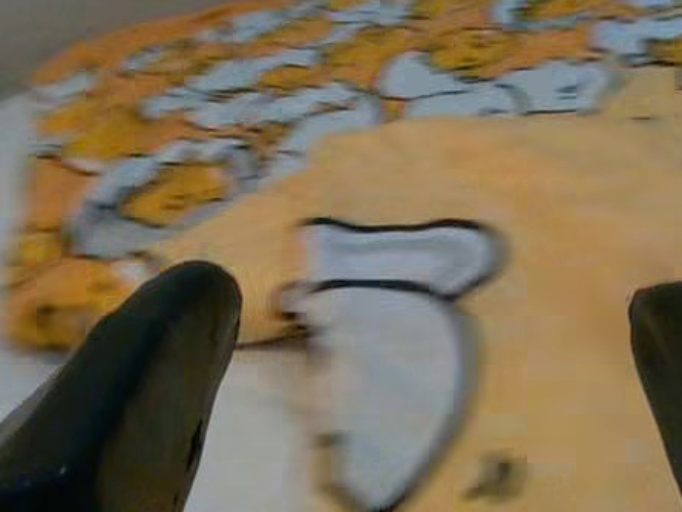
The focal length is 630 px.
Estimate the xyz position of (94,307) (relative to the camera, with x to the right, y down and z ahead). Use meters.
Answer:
(-0.157, 0.033, 0.409)

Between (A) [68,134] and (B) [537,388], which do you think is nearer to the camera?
(B) [537,388]

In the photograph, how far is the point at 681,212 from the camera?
0.271 meters

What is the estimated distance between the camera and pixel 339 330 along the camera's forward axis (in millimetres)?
305

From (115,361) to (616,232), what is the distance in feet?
0.851

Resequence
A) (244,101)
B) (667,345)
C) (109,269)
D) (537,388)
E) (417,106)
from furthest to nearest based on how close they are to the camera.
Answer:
(244,101) > (417,106) > (109,269) > (537,388) > (667,345)

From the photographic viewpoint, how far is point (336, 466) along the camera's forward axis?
10.71 inches

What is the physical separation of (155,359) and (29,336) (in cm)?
41.3

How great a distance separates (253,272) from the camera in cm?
37.0

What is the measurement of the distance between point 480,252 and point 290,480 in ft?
0.456

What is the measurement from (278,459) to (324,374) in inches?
1.77

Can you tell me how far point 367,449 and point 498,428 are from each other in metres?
0.055

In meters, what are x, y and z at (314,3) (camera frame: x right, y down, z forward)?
(-0.042, -0.413, 1.020)

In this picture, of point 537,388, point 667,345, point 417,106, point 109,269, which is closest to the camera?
point 667,345

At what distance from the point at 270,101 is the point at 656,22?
0.409 m

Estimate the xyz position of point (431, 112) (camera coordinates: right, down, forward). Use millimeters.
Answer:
(81, -128, 554)

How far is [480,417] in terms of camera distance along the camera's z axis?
0.259m

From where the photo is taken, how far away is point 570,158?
322 millimetres

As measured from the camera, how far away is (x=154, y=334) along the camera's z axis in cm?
7.7

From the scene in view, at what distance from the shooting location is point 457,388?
0.268 meters

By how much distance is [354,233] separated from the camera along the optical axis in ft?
1.103

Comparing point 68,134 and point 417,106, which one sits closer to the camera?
point 417,106
